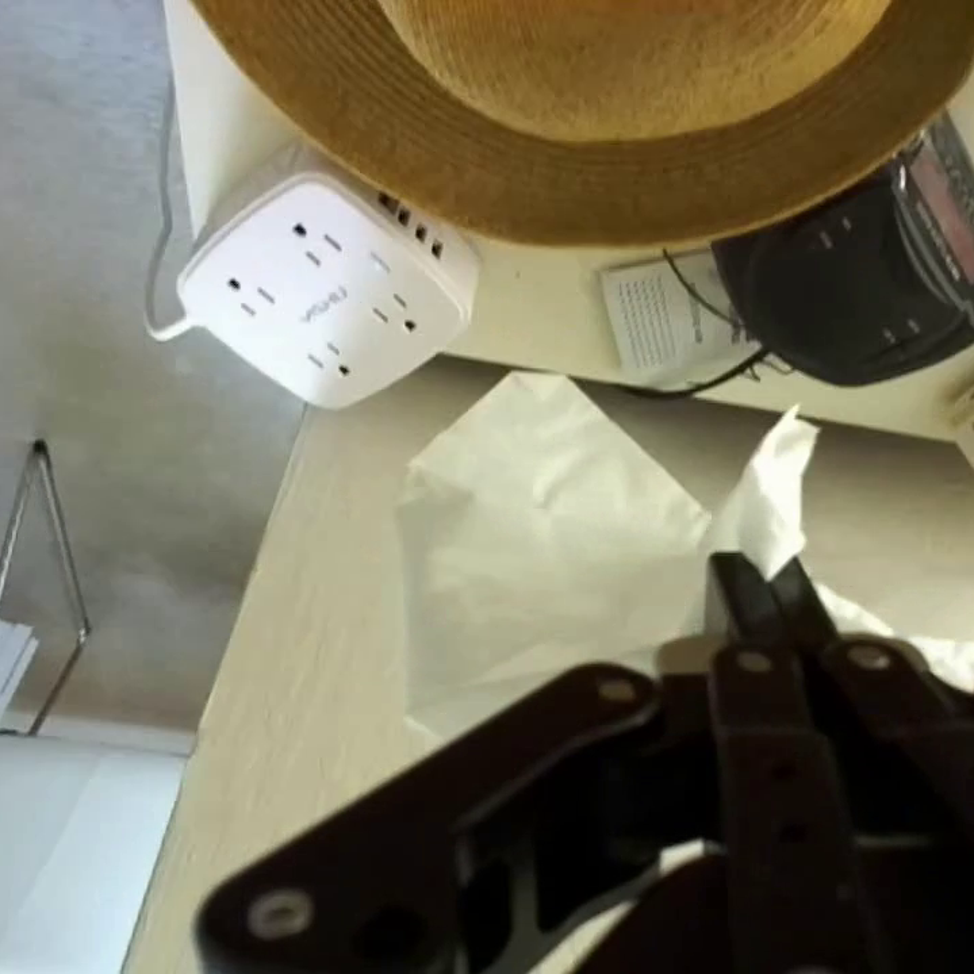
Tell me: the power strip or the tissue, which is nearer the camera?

the tissue

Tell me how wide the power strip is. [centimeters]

roughly 10.6 centimetres

